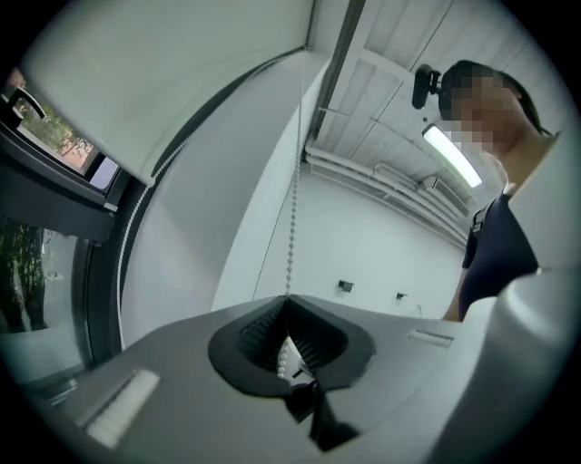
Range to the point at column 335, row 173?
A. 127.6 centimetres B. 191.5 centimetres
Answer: B. 191.5 centimetres
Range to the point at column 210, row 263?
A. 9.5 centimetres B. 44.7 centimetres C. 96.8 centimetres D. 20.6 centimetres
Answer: D. 20.6 centimetres
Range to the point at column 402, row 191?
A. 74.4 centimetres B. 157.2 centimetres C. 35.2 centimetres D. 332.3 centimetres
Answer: B. 157.2 centimetres
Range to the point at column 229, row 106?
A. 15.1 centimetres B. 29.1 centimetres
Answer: B. 29.1 centimetres
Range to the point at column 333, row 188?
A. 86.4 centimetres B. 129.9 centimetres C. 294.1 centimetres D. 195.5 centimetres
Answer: D. 195.5 centimetres
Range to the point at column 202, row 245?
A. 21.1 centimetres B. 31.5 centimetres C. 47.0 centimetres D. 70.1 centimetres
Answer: A. 21.1 centimetres
